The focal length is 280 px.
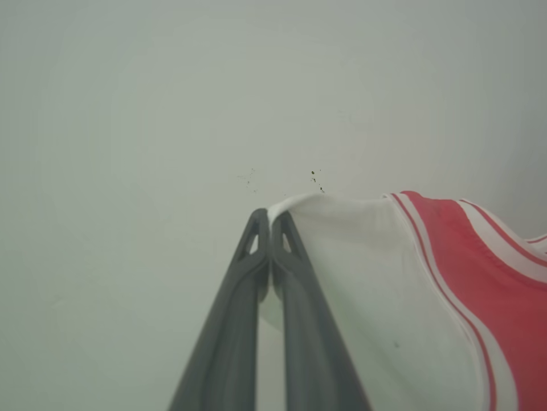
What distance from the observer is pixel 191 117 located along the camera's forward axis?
0.34m

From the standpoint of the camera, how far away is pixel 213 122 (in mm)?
345

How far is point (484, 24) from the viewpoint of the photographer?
0.40 metres

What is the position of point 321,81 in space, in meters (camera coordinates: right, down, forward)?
(0.066, -0.172, 0.380)

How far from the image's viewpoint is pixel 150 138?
0.33 metres

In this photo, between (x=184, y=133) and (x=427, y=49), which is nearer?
(x=184, y=133)

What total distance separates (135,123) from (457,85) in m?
0.46

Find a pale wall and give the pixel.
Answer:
(89, 142)

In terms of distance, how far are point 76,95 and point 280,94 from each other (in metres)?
0.24

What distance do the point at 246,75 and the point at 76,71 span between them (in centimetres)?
19.3

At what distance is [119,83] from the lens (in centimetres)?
32.0

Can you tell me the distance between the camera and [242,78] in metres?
0.35

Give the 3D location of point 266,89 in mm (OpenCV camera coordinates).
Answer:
(-10, -151, 360)

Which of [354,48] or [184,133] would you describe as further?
[354,48]

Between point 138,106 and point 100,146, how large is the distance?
63 millimetres

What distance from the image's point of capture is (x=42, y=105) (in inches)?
11.91

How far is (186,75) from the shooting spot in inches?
13.08

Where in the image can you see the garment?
(534, 319)
